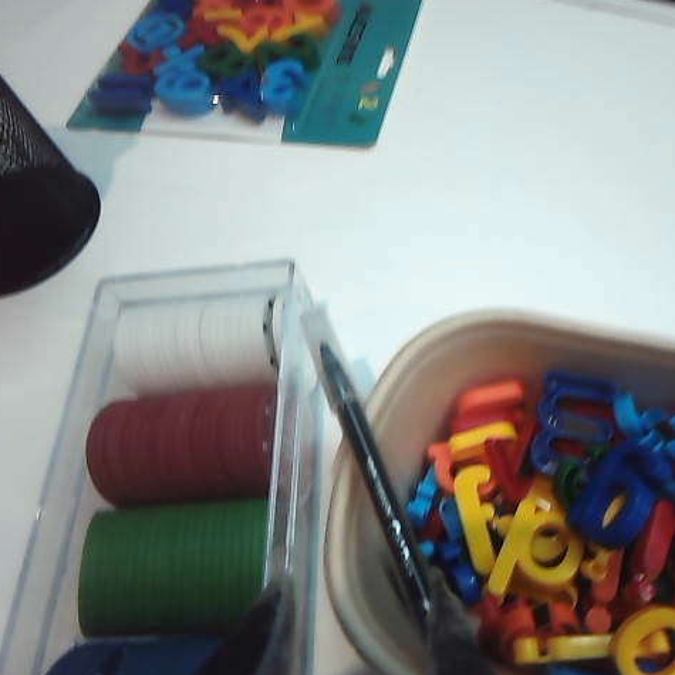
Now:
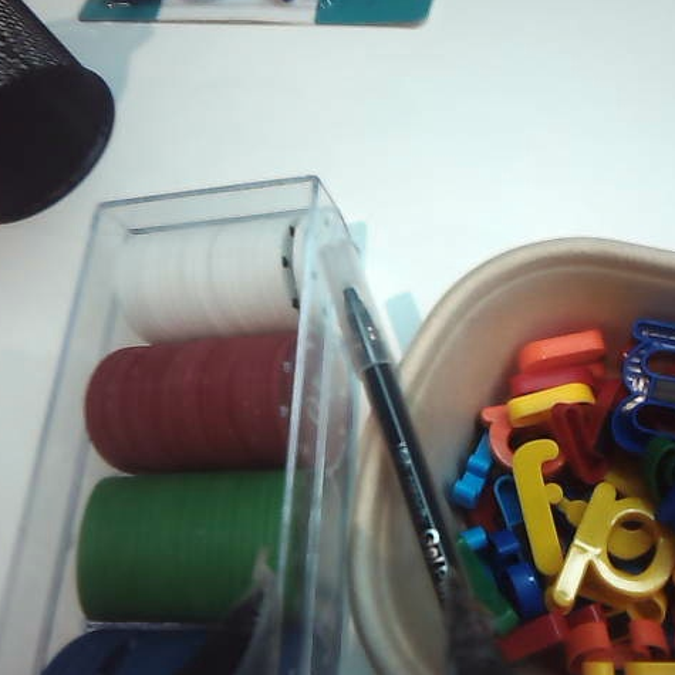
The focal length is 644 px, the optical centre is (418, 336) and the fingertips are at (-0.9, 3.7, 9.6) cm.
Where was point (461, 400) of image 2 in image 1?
[411, 438]
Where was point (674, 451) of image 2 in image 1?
[577, 470]
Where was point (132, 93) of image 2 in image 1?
[116, 191]
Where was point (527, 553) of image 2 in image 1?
[466, 558]
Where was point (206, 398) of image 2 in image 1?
[197, 438]
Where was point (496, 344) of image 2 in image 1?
[439, 393]
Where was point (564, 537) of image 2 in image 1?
[496, 545]
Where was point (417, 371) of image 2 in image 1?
[377, 413]
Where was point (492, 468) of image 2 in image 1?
[437, 492]
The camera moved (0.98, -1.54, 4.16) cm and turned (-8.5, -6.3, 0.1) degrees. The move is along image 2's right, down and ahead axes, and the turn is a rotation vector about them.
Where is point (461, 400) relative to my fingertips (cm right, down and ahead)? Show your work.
In image 1: (411, 438)
Lens distortion: small
Corrected for the turn = (411, 438) rotated by (8.5, 6.3, -0.1) degrees = (482, 342)
Disparity in y = 342 - 400 = -58 px
Pixels from centre = 342 - 336 = 6 px
Depth = (focal length × move down - pixels from centre × move ahead) / disparity = (644 × (-1.54) - 6 × 4.16) / (-58) = (-991.76 - 24.96) / (-58) = -1016.72 / (-58) = 17.5 cm
Right of the camera = (x - centre x) × depth / focal length = (461 - 418) × 17.5 / 644 = 1.2 cm
Down from the camera = (y - centre y) × depth / focal length = (400 - 336) × 17.5 / 644 = 1.7 cm
Offset = (right, down, depth) - fingertips = (1.2, 1.7, 17.5) - (-0.9, 3.7, 9.6) = (2.1, -2.0, 7.9) cm
Would the fingertips close on that exact spot? no
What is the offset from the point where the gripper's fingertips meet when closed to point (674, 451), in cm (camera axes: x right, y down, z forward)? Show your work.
In image 1: (577, 470)
Lens distortion: small
Corrected for the turn = (577, 470) rotated by (8.5, 6.3, -0.1) degrees = (651, 375)
Disparity in y = 375 - 451 = -76 px
Pixels from centre = 375 - 336 = 39 px
Depth = (focal length × move down - pixels from centre × move ahead) / disparity = (644 × (-1.54) - 39 × 4.16) / (-76) = (-991.76 - 162.24) / (-76) = -1154 / (-76) = 15.2 cm
Right of the camera = (x - centre x) × depth / focal length = (674 - 418) × 15.2 / 644 = 6.0 cm
Down from the camera = (y - centre y) × depth / focal length = (451 - 336) × 15.2 / 644 = 2.7 cm
Offset = (right, down, depth) - fingertips = (6.0, 2.7, 15.2) - (-0.9, 3.7, 9.6) = (6.9, -1.0, 5.6) cm
Would the fingertips close on that exact spot? no
